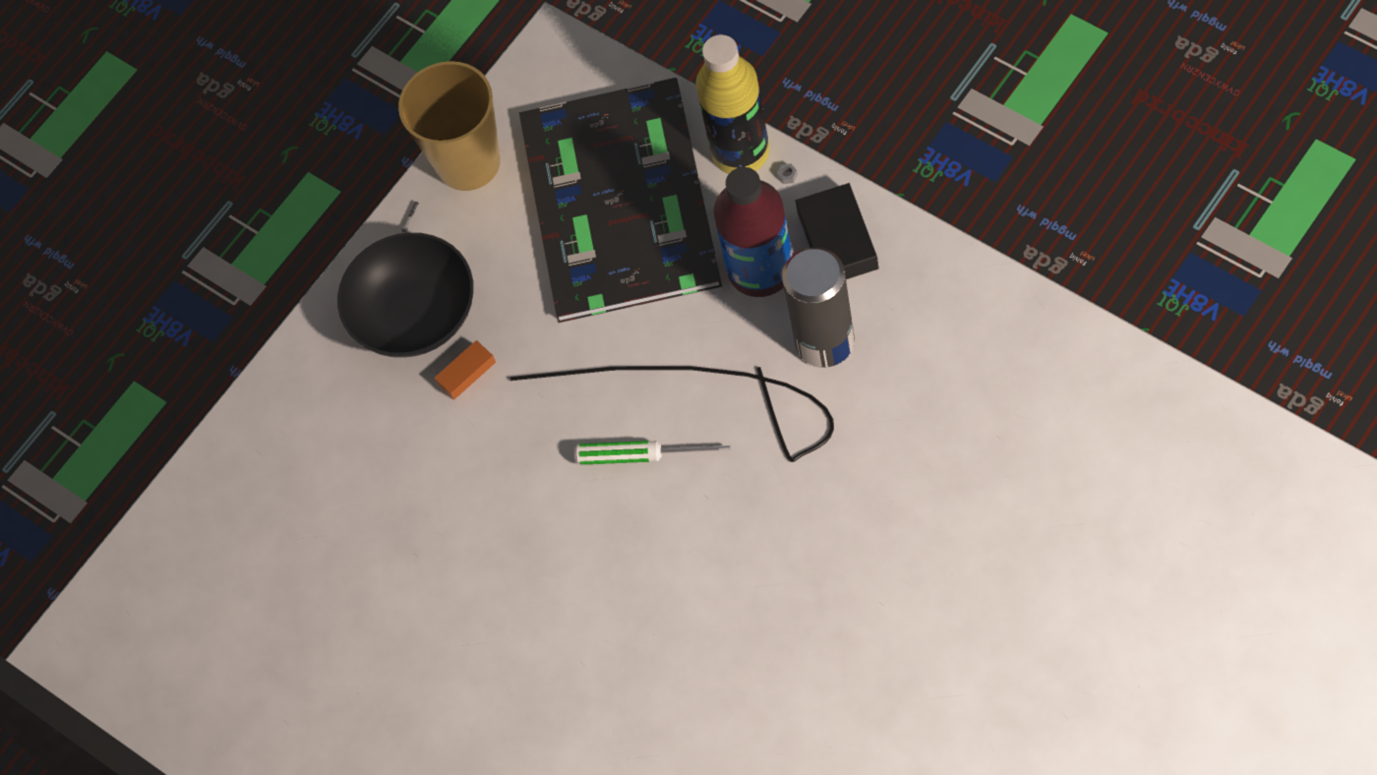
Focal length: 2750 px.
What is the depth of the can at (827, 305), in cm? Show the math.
Physical span ≈ 5.2 cm
Endpoints: (789, 312), (849, 302)
Span in pixels = √((849 - 789)² + (312 - 302)²) = 61 px
Depth = focal length · physical span / span in pixels = 2750 · 5.2 / 61 = 234.4 cm
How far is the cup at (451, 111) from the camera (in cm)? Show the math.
Physical span ≈ 11.8 cm
Endpoints: (423, 70), (495, 174)
Span in pixels = √((495 - 423)² + (174 - 70)²) = 126 px
Depth = focal length · physical span / span in pixels = 2750 · 11.8 / 126 = 257.5 cm
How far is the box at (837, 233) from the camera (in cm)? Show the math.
Physical span ≈ 5.4 cm
Endpoints: (809, 244), (865, 224)
Span in pixels = √((865 - 809)² + (244 - 224)²) = 59 px
Depth = focal length · physical span / span in pixels = 2750 · 5.4 / 59 = 251.7 cm
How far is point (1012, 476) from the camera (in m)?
2.367
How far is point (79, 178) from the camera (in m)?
3.335
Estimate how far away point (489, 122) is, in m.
2.474
